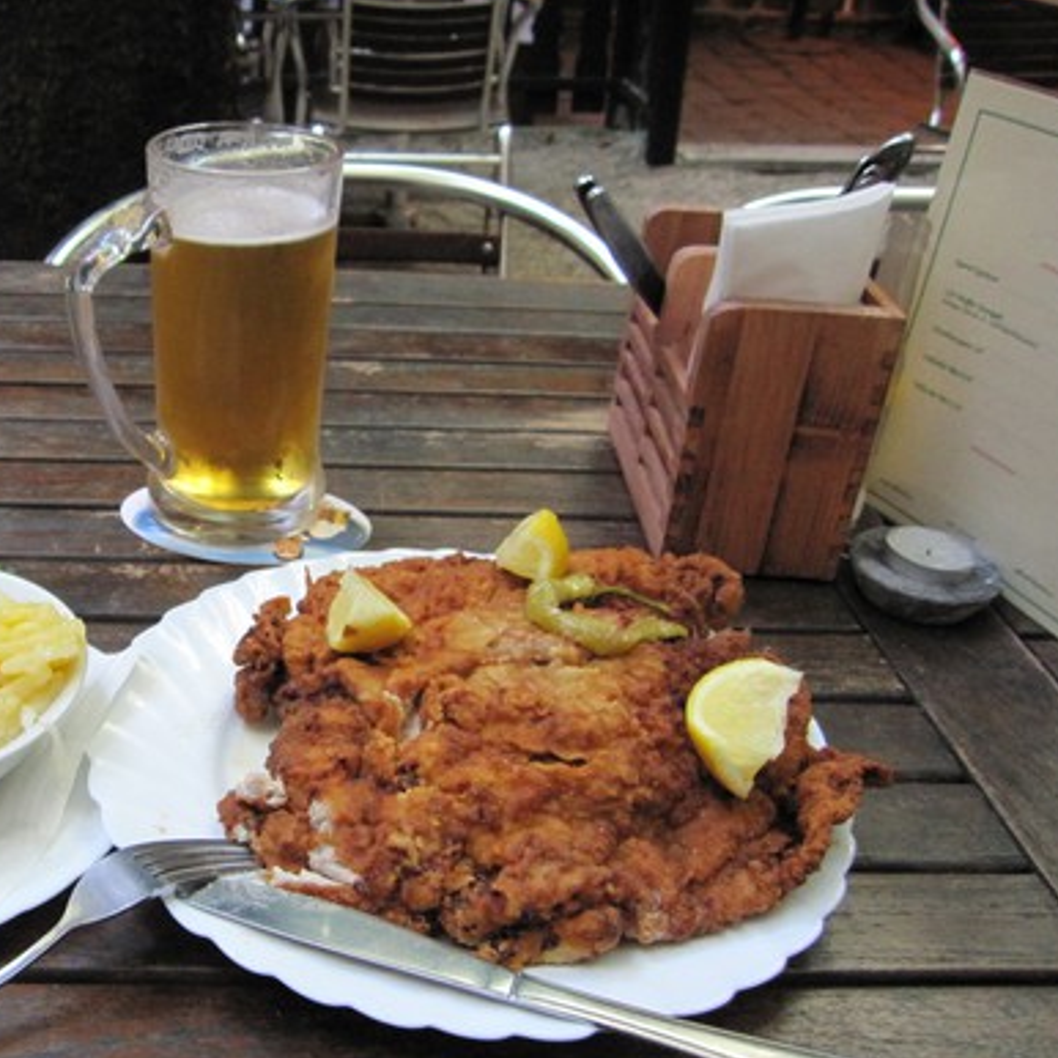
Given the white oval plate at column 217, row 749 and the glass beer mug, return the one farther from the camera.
glass beer mug
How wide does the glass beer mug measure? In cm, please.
10.2
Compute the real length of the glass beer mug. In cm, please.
16.8
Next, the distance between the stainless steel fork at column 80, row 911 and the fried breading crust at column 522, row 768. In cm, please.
13.9
